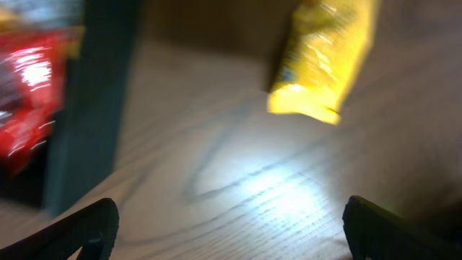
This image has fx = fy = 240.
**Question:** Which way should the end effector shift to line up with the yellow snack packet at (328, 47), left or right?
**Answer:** right

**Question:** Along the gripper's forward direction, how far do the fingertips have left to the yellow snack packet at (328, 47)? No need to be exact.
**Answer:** 4 inches

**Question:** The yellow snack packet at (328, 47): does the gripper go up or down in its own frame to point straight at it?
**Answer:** up

